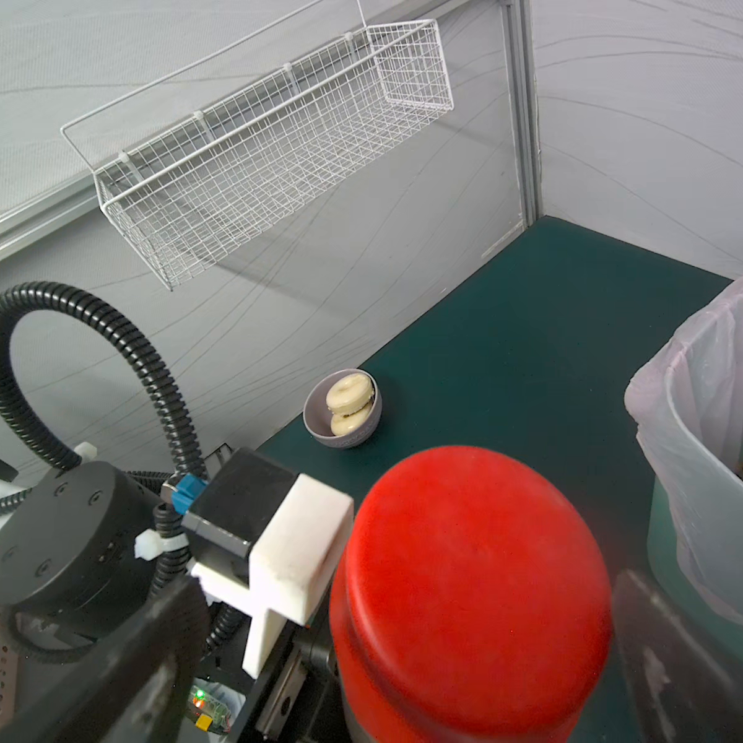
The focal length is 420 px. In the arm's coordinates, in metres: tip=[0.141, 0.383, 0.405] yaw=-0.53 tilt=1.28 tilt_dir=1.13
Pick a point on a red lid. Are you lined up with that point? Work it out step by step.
Red lid: pixel (473, 594)
Where the gripper would land if it went straight down: (406, 599)
Error right in the picture ≈ 0.016 m
Error up in the picture ≈ -0.001 m
Picture right, in the arm's axes = (cos(yaw), sin(yaw)) = (cos(-0.53), sin(-0.53)) = (0.863, -0.506)
Picture up, in the arm's axes = (-sin(yaw), cos(yaw)) = (0.506, 0.863)
Move = error right × picture right + error up × picture up = 0.016 × (0.863, -0.506) + (-0.001) × (0.506, 0.863) = (0.013, -0.009) m
Goal = tip + move = (0.141, 0.383) + (0.013, -0.009) = (0.154, 0.374) m
Distance to move = √(0.013² + (-0.009)²) = 0.016 m
Lined up (within 0.02 m)? 0.016 < 0.02, so yes
